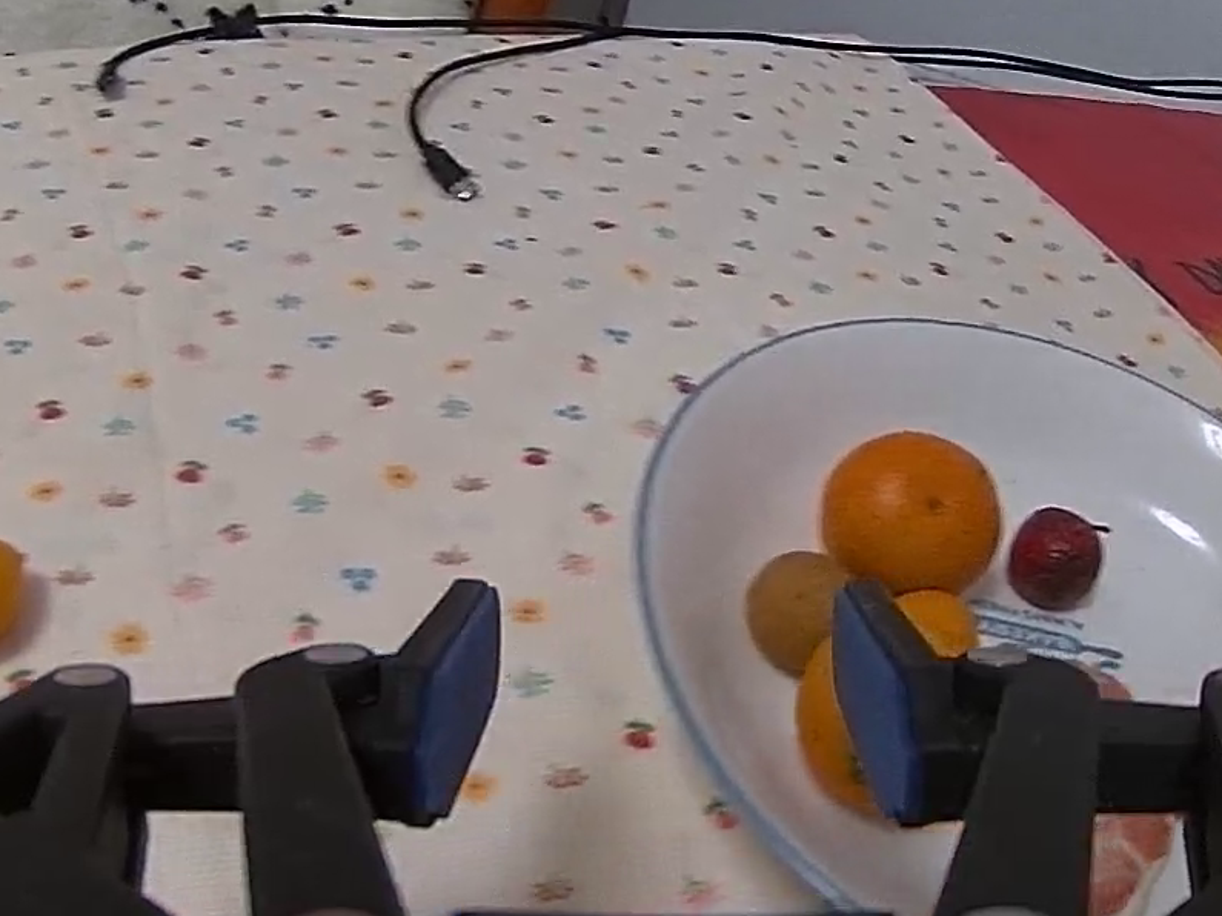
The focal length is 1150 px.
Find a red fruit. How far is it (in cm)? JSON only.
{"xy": [1056, 555], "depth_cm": 27.3}
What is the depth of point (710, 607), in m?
0.232
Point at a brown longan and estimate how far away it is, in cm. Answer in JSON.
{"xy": [787, 609], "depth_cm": 23.5}
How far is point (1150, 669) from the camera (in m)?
0.267
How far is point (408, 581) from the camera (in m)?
0.251
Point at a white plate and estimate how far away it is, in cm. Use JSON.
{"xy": [1145, 417], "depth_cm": 31.1}
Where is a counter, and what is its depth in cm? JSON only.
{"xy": [223, 294], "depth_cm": 32.1}
